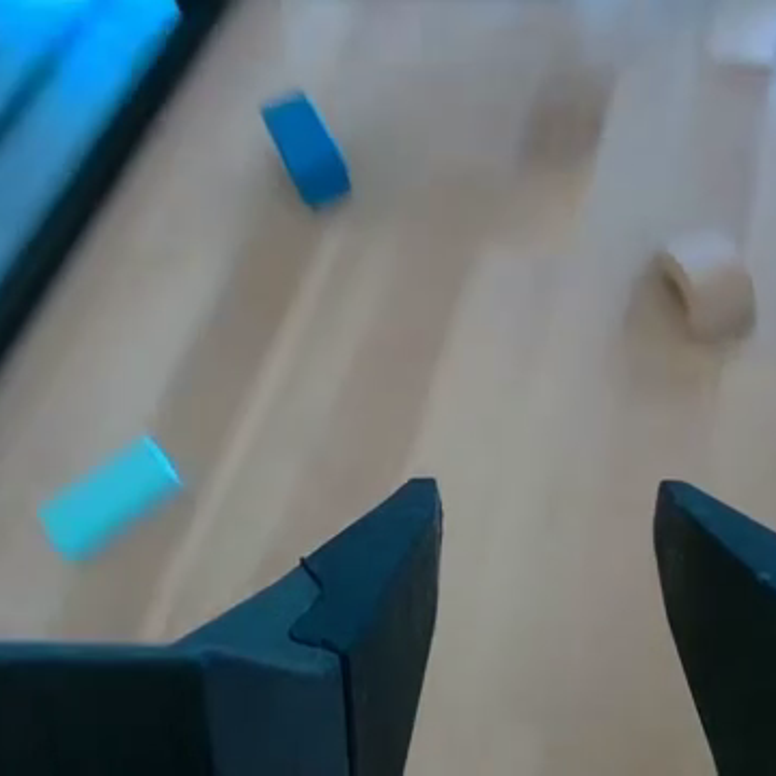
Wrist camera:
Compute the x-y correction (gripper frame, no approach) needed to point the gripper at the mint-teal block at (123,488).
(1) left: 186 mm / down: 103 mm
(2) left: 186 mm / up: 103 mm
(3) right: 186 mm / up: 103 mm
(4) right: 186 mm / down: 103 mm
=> 1
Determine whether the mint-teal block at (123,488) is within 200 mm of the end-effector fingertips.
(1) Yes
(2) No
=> 2
